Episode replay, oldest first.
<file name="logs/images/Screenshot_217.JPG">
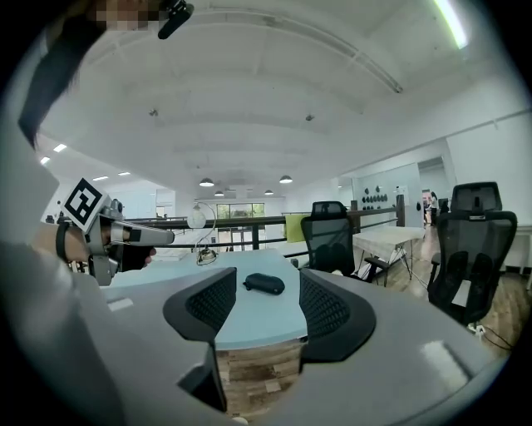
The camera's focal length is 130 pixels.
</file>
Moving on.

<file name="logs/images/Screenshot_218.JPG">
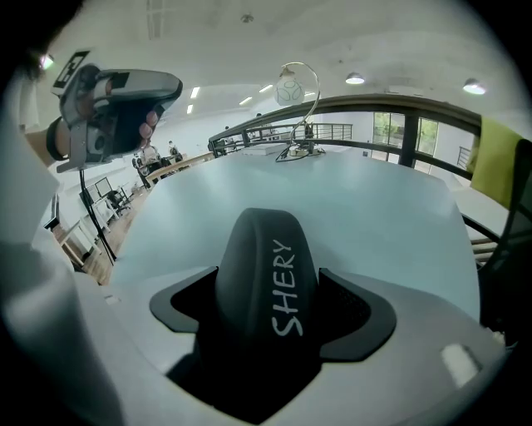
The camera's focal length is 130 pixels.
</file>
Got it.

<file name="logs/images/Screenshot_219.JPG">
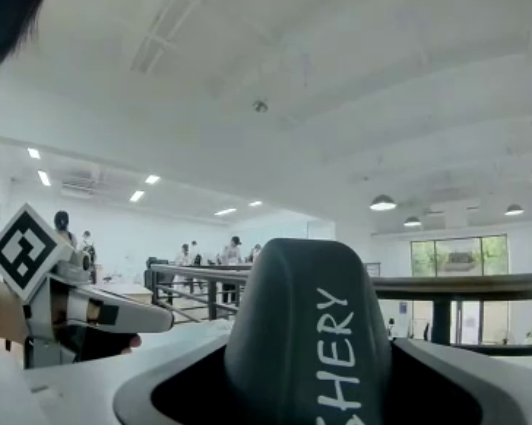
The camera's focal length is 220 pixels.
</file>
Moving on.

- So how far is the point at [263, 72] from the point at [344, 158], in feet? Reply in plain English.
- It's about 8.4ft.
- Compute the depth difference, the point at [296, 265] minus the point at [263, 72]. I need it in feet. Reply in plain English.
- Looks like -8.7ft.
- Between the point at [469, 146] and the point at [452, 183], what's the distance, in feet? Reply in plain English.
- Best guess: 4.3ft.
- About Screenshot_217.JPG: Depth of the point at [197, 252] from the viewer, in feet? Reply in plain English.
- I'd estimate 2.7ft.
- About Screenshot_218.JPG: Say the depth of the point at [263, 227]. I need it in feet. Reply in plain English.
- Roughly 0.4ft.
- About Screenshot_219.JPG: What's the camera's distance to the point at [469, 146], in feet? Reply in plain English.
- About 10.1ft.
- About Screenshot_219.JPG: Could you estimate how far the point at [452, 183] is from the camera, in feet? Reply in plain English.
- About 13.5ft.
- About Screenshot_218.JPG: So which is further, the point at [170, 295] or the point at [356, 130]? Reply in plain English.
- I'd go with the point at [356, 130].
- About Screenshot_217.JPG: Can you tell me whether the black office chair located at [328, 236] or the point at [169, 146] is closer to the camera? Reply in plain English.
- Looks like the black office chair located at [328, 236].
